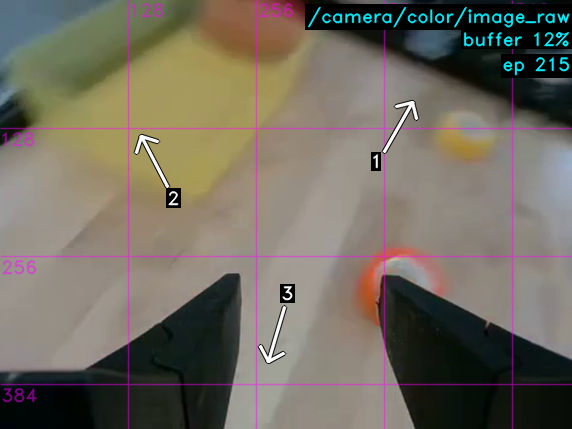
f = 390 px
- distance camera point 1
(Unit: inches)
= 19.8
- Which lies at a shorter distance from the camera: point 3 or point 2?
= point 3
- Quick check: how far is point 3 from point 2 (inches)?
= 9.3
